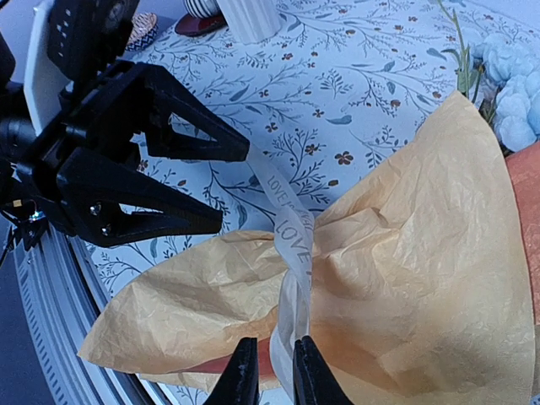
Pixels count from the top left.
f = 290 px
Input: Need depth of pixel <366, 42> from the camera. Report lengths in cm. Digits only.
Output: 34.4
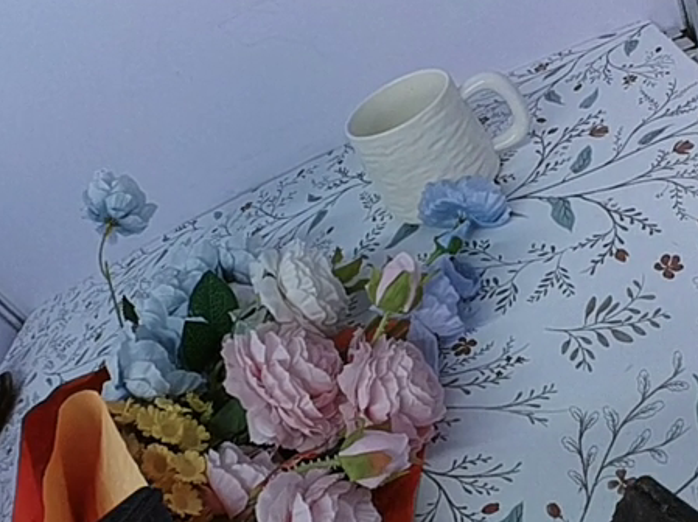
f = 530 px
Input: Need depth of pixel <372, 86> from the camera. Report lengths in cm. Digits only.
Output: 54.1
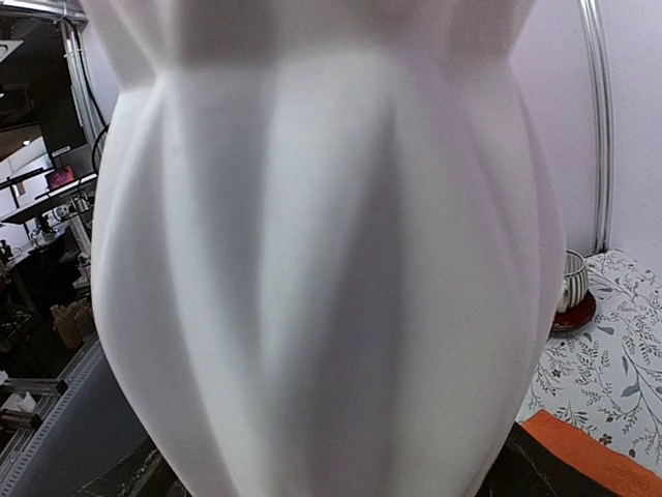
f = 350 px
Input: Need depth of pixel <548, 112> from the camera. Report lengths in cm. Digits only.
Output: 56.7
